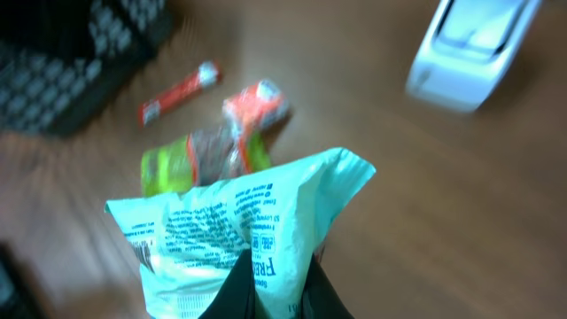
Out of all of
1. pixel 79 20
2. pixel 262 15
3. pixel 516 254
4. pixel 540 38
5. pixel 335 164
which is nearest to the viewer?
pixel 335 164

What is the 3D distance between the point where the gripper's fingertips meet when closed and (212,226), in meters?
0.026

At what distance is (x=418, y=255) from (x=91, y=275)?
0.419 m

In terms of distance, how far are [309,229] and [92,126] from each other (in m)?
0.540

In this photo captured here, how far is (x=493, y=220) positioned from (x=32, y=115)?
634mm

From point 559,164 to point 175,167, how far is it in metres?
0.459

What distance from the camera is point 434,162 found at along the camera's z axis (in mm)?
340

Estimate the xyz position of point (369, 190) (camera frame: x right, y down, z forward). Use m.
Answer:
(0.107, 0.037, 0.346)

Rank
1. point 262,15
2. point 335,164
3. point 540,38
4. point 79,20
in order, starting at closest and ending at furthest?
point 335,164 → point 540,38 → point 79,20 → point 262,15

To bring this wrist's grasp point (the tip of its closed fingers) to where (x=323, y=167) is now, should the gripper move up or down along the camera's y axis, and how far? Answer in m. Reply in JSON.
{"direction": "up", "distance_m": 0.032}

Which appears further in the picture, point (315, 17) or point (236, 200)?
point (315, 17)

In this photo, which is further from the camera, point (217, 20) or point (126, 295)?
point (217, 20)

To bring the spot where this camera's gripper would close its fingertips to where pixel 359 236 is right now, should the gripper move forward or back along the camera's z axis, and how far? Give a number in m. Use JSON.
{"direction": "forward", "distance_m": 0.234}

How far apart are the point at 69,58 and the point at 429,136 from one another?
1.706 ft

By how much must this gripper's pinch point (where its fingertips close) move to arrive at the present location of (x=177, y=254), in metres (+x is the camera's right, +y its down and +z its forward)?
(-0.041, 0.003, 0.018)

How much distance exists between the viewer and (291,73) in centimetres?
43.6

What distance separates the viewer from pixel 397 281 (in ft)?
0.997

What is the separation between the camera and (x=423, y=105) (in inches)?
14.54

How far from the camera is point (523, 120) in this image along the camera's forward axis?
0.334 metres

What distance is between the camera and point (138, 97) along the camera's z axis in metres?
0.491

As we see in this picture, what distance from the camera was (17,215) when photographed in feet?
1.505

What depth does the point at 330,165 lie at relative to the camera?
0.082 metres

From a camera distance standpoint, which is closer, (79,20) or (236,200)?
(236,200)

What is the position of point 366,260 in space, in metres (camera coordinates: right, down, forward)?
(0.095, 0.112, 0.318)

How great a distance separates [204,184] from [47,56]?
0.961 ft

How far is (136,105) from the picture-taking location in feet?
1.590

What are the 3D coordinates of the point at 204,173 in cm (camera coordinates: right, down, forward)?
(-10.2, 1.9, 38.3)
